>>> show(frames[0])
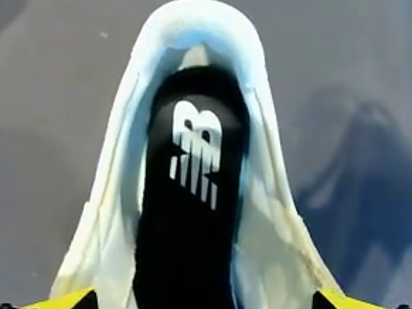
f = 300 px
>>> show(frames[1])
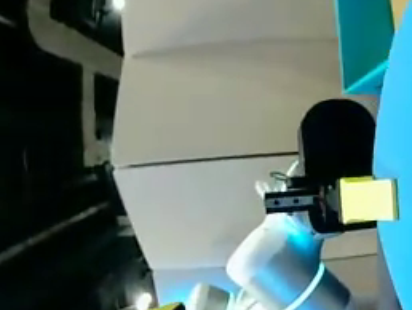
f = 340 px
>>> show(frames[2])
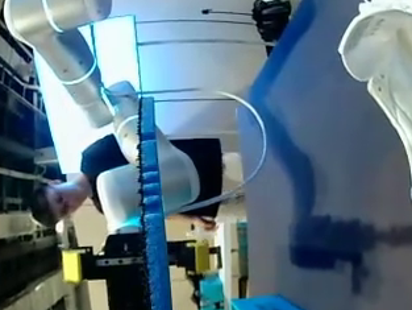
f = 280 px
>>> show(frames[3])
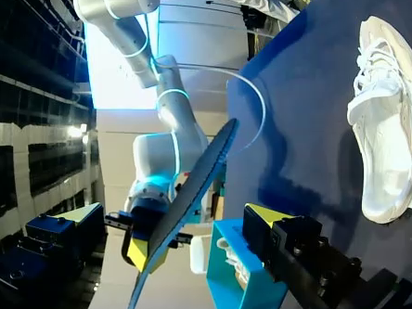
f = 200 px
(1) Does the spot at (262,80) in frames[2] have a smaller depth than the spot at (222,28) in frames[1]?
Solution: Yes.
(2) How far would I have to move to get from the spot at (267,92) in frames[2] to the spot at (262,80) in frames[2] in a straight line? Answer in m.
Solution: 0.060 m.
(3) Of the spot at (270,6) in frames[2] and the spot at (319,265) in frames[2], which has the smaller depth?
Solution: The spot at (319,265) in frames[2].
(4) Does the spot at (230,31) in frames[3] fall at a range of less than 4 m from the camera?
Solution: Yes.
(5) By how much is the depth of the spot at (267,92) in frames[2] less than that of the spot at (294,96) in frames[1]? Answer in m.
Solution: 0.952 m.
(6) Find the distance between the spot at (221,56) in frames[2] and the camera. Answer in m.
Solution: 2.354 m.
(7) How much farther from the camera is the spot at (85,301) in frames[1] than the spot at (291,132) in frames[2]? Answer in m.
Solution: 4.311 m.
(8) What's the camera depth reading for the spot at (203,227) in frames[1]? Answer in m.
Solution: 1.935 m.
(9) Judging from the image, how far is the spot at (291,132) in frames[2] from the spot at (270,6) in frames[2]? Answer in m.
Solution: 1.924 m.
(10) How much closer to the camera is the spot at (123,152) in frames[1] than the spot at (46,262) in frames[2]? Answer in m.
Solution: 3.288 m.
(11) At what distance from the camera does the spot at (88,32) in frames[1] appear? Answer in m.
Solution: 5.213 m.
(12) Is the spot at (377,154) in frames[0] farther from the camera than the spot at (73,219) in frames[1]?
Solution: No.
